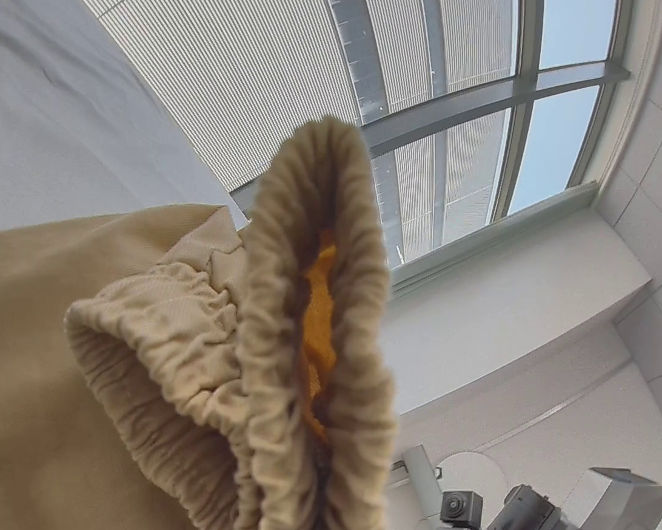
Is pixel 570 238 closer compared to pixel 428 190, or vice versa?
pixel 428 190

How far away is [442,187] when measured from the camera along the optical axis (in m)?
1.88

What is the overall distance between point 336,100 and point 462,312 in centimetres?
150.5

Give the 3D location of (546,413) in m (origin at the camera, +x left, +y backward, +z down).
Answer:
(-1.872, -2.197, 1.130)

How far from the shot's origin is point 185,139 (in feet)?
3.06

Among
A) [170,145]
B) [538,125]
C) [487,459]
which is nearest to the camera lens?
[170,145]

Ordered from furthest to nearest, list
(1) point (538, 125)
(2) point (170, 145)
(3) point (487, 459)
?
(3) point (487, 459), (1) point (538, 125), (2) point (170, 145)

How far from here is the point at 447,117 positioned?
4.690ft

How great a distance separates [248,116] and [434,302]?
160.2cm

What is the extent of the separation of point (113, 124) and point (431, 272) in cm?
198.9

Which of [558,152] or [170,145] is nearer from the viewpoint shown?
[170,145]

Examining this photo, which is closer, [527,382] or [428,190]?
[428,190]

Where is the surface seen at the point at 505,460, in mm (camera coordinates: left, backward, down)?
(-1499, -2096, 1499)

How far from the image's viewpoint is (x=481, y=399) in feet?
7.71

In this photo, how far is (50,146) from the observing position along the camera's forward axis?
262 mm

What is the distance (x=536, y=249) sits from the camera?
218.3 centimetres

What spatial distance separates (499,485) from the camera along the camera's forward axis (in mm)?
2004

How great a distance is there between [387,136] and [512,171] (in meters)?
1.12

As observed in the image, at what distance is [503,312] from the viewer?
79.21 inches

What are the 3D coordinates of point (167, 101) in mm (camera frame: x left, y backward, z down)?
(557, -1020, -615)

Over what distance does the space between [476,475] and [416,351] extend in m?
1.27

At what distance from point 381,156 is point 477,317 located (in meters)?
1.22

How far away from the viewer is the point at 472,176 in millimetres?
1919
